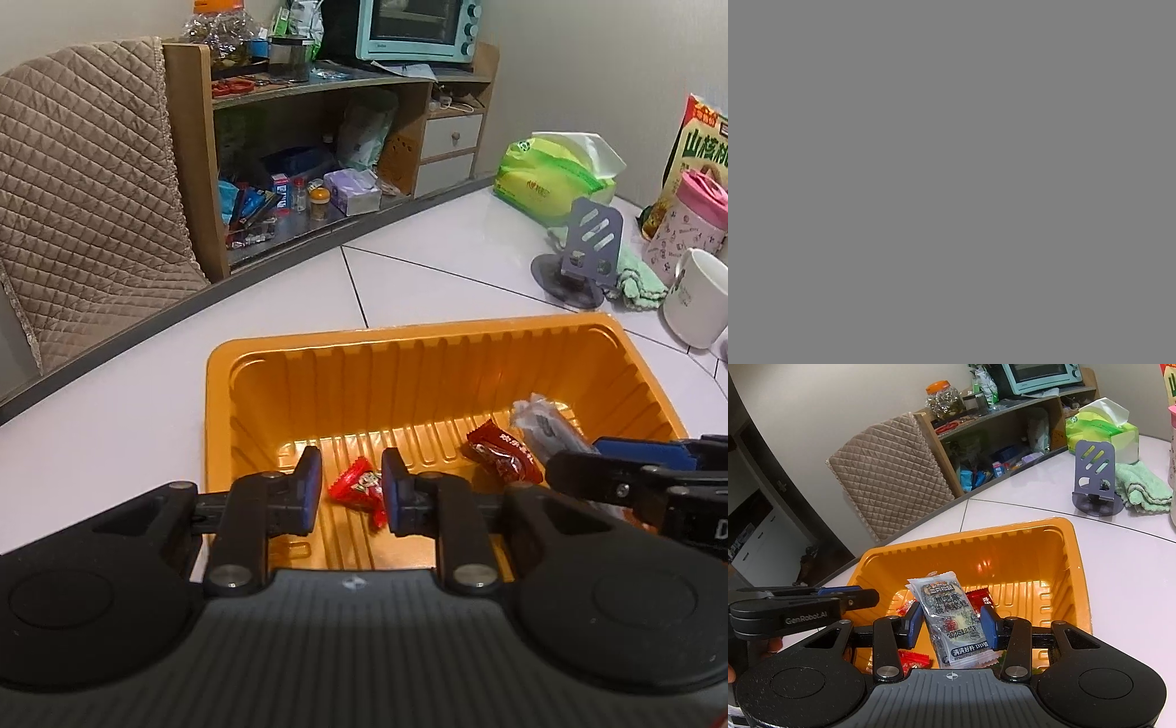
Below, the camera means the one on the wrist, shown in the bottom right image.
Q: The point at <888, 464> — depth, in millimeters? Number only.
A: 878
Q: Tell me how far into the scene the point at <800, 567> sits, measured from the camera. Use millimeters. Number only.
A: 2300
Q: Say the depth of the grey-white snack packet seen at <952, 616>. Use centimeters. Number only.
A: 13.5
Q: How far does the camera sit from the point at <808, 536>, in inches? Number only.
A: 103.7
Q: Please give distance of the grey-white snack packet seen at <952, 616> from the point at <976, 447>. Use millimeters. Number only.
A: 1159
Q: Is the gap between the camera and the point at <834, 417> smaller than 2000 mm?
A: Yes.
